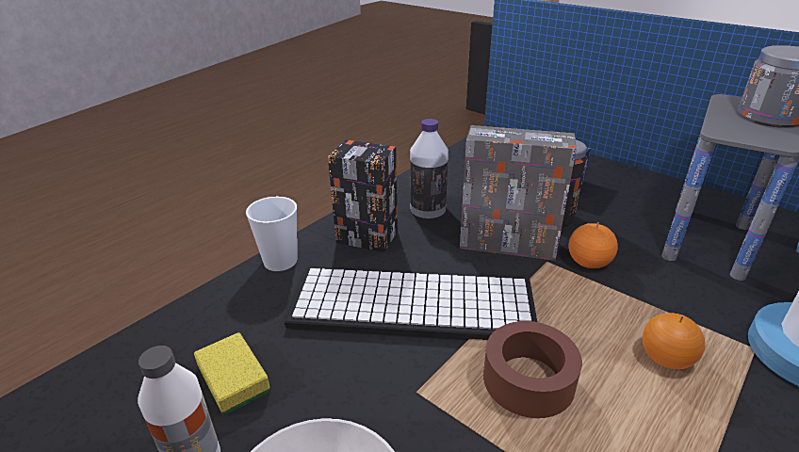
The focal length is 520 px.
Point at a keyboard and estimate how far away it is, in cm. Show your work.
Position in the image: (409, 302)
Opposite edges: (294, 298), (534, 310)
Apparent size = sqrt((534 - 294)^2 + (310 - 298)^2) = 240 px
Physical size: about 35.4 cm
Depth = focal length * physical size / apparent size = 520 * 35.4 / 240 = 76.7 cm
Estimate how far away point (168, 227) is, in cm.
217.8
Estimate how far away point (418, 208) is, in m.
0.992
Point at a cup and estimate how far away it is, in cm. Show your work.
Position in the image: (276, 233)
Opposite edges: (271, 197), (271, 269)
Apparent size = 269 - 197 = 72 px
Physical size: about 12.0 cm
Depth = focal length * physical size / apparent size = 520 * 12.0 / 72 = 86.7 cm
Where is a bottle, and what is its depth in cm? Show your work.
Position in the image: (429, 172)
Opposite edges: (429, 119), (429, 217)
Apparent size = 217 - 119 = 98 px
Physical size: about 18.7 cm
Depth = focal length * physical size / apparent size = 520 * 18.7 / 98 = 99.2 cm
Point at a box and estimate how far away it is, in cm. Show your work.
Position in the image: (364, 194)
Opposite edges: (361, 142), (363, 247)
Apparent size = sqrt((363 - 361)^2 + (247 - 142)^2) = 105 px
Physical size: about 18.2 cm
Depth = focal length * physical size / apparent size = 520 * 18.2 / 105 = 90.1 cm
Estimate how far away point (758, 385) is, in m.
0.659
